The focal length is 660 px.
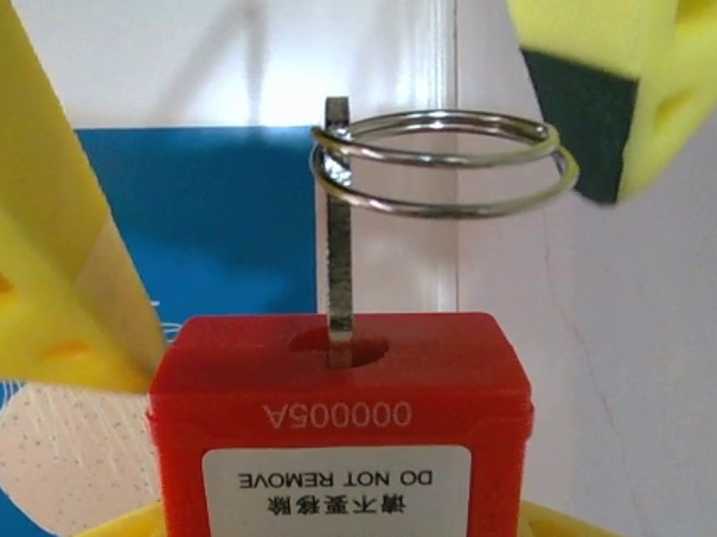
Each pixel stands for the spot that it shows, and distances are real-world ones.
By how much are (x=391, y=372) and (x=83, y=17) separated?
0.55 m

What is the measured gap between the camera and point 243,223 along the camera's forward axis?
1.833 feet

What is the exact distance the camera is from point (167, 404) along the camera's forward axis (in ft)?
0.21

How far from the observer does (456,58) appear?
0.57 m

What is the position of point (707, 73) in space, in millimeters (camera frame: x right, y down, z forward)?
(39, -22, 76)

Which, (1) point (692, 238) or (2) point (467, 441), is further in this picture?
(1) point (692, 238)

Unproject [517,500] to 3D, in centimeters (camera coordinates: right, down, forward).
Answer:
(1.6, 2.4, 6.8)

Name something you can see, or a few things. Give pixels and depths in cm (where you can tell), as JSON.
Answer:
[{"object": "key", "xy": [335, 226]}, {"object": "split ring", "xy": [443, 165]}, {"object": "red padlock", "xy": [342, 460], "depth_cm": 6.6}]

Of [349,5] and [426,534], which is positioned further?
[349,5]

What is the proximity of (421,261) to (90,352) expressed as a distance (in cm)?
48.0

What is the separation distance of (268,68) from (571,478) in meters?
0.38

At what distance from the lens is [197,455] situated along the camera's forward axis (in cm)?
6.5

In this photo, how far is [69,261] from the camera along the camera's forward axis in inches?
2.69

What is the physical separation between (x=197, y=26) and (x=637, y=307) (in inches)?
16.15

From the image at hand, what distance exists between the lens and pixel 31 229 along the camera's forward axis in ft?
0.20

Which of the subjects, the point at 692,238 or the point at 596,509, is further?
the point at 596,509

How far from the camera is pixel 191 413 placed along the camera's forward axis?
6.4 centimetres

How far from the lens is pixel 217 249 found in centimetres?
56.2
